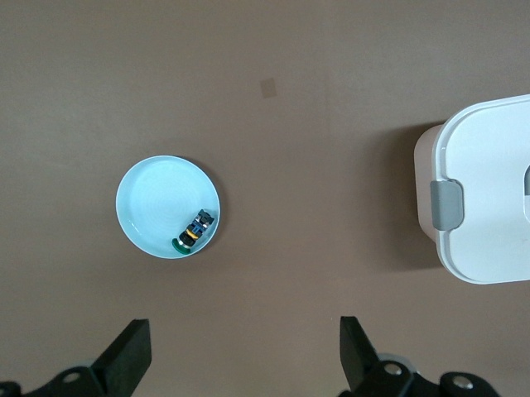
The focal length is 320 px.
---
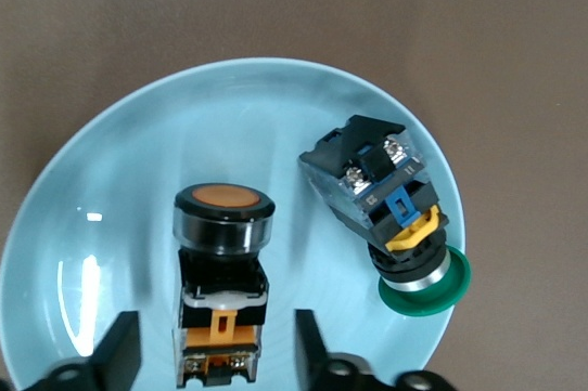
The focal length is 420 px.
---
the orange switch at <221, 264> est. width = 28 mm
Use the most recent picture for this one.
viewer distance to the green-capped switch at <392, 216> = 145 mm
